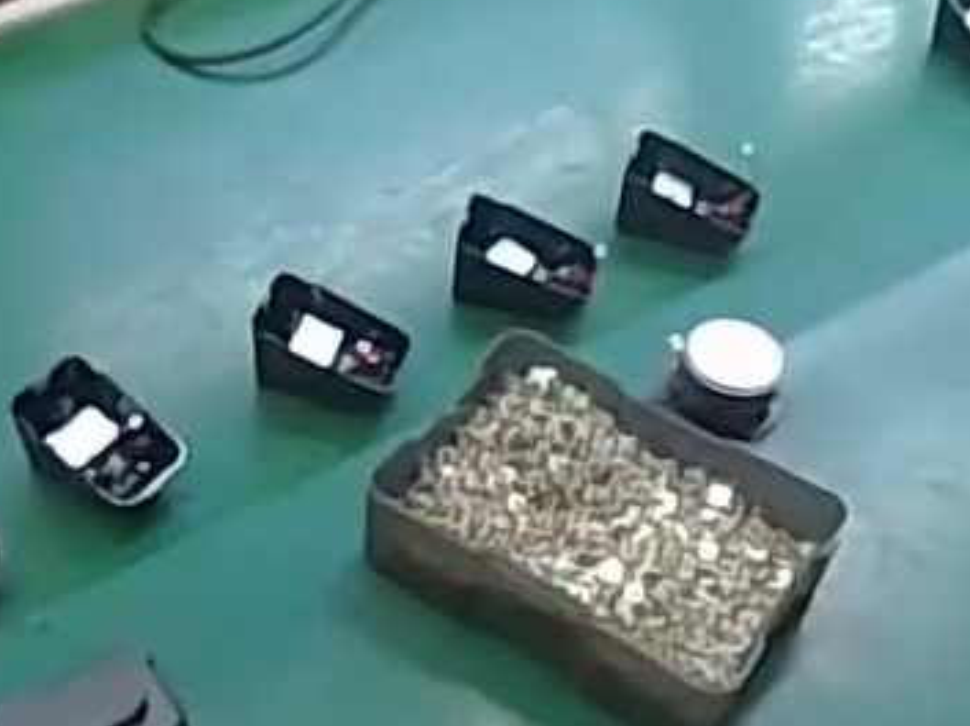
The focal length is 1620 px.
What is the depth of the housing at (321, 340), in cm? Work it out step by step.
Endpoints: (251, 321), (400, 370)
Actual size ≈ 7.0 cm
Size in pixels = √((400 − 251)² + (370 − 321)²) = 157 px
Distance from the camera = focal length × actual size / size in pixels = 1620 × 7.0 / 157 = 72.2 cm
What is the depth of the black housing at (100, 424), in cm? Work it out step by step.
Endpoints: (28, 384), (158, 497)
Actual size ≈ 7.1 cm
Size in pixels = √((158 − 28)² + (497 − 384)²) = 172 px
Distance from the camera = focal length × actual size / size in pixels = 1620 × 7.1 / 172 = 66.9 cm
